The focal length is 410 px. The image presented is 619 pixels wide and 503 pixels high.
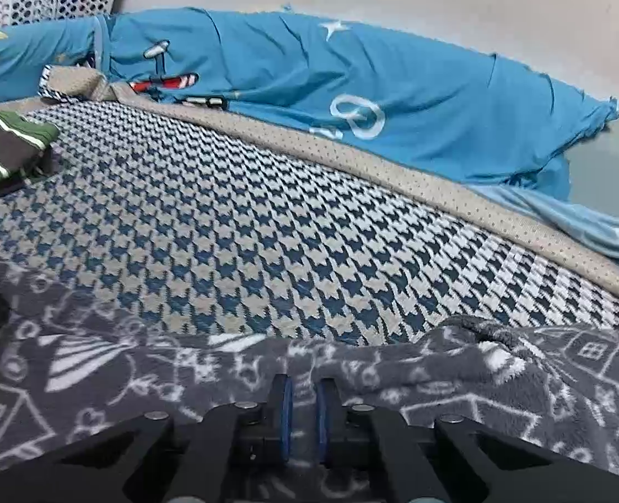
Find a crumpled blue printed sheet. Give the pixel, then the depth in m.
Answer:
[413,90], 0.429 m

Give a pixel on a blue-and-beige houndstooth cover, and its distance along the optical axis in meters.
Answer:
[247, 239], 0.310 meters

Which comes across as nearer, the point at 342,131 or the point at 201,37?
the point at 342,131

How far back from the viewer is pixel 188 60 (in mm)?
596

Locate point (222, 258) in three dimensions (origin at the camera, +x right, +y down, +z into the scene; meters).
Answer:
(-0.062, 0.005, 0.288)

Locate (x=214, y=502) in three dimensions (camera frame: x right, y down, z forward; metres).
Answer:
(-0.015, 0.039, 0.054)

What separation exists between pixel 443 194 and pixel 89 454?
0.393 metres

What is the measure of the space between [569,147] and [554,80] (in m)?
0.084

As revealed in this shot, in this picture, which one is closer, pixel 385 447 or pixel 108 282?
pixel 385 447

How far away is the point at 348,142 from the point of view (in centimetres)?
46.5

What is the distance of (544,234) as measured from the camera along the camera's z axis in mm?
351

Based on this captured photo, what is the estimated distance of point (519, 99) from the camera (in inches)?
14.67

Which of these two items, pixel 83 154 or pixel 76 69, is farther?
pixel 76 69

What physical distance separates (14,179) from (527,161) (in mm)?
522

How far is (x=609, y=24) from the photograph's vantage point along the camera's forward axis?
0.338 metres

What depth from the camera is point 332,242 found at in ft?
1.039

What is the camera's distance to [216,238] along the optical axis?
0.309 meters

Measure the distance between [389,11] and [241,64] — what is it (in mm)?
221

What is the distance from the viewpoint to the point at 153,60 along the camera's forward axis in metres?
0.635
